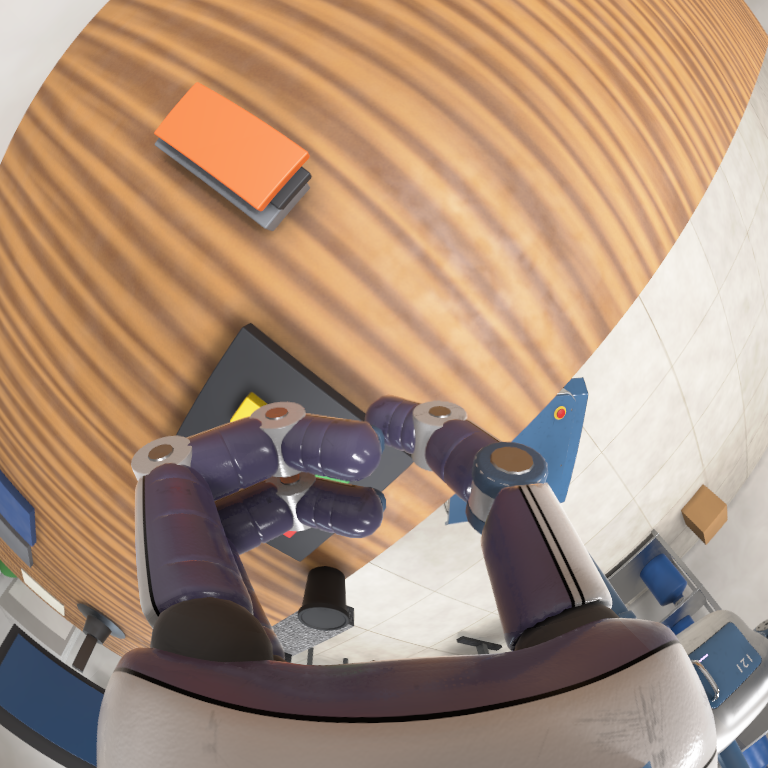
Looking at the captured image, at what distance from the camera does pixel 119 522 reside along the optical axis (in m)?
0.44

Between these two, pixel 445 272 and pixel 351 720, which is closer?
pixel 351 720

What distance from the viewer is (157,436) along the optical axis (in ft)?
1.27

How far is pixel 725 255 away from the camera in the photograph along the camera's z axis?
105.0 centimetres

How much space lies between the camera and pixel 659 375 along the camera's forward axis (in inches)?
49.68

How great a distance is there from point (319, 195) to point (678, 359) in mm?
1859

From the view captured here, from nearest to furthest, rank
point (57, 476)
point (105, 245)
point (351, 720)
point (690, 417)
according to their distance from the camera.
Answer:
point (351, 720), point (105, 245), point (57, 476), point (690, 417)

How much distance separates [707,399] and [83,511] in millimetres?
2780

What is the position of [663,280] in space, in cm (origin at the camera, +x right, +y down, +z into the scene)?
(129.8, -48.0, 109.7)

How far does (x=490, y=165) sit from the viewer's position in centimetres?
30.2

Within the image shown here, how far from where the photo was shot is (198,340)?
0.35m

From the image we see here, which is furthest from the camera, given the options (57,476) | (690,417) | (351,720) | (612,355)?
(690,417)

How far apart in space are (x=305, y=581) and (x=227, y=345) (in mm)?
420

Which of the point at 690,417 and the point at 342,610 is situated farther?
the point at 690,417

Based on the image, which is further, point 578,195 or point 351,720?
point 578,195

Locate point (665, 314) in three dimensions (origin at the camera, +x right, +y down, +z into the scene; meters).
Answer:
(1.345, -0.332, 1.154)

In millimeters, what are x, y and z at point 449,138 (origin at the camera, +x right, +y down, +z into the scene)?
(72, -270, 289)

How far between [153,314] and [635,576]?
323.1 centimetres

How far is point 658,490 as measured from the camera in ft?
5.11

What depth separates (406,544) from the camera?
1473mm

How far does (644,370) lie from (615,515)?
948 mm

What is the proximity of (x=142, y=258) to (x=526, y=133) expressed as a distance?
19.04 inches

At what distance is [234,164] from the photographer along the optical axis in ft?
0.75
